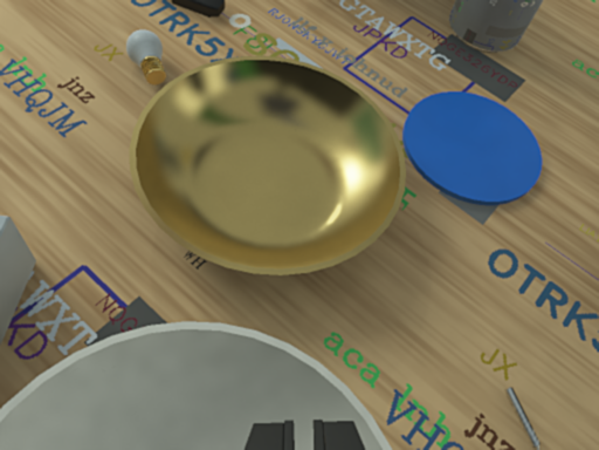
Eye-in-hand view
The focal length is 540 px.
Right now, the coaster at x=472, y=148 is 0.25 metres from the gripper tips.
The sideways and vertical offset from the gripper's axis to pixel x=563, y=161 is 0.17 metres right and 0.00 metres up.
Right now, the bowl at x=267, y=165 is 0.20 metres from the gripper tips.
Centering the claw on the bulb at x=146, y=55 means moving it 0.09 metres left and 0.07 metres up.
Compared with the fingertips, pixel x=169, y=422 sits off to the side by 0.05 metres left.
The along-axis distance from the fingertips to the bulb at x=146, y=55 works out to 0.24 metres.
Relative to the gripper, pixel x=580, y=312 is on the right.
